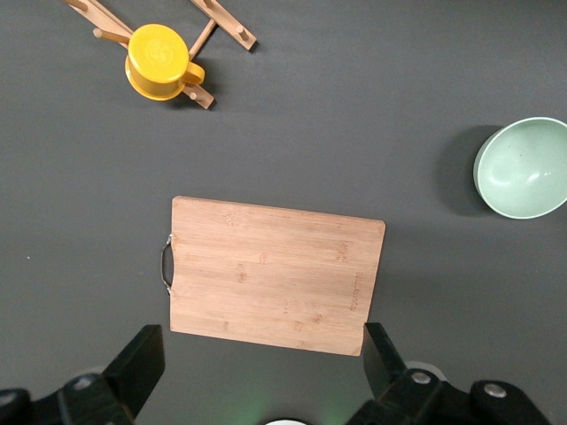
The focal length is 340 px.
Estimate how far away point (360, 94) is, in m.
0.489
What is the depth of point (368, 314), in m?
0.563
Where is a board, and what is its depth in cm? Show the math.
Position in the image: (267, 274)
Opposite edges: (173, 264), (373, 288)
Apparent size = sqrt((373 - 173)**2 + (288 - 264)**2) = 201 px
Physical size ~ 32.6 cm
Distance = focal length * physical size / apparent size = 340 * 32.6 / 201 = 55.1 cm
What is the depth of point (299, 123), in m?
0.504
